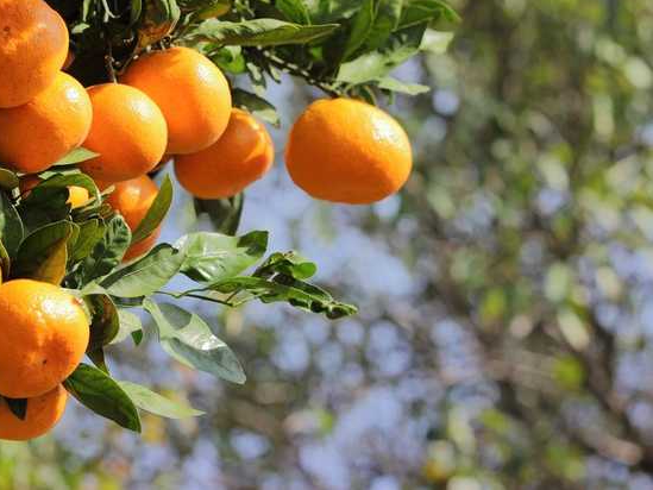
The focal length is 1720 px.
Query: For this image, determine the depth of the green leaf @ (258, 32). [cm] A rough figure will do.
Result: Approximately 91 cm.
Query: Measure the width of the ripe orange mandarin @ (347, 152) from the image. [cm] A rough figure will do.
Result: Somewhere near 6 cm.
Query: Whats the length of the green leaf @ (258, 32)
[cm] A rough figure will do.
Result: Roughly 8 cm at its longest.
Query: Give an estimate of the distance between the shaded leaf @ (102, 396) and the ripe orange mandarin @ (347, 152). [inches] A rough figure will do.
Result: Close to 9 in.
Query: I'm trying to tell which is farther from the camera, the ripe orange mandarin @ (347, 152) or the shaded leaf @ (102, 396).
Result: Probably the ripe orange mandarin.
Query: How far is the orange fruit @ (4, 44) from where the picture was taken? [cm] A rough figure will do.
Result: Roughly 81 cm from the viewpoint.
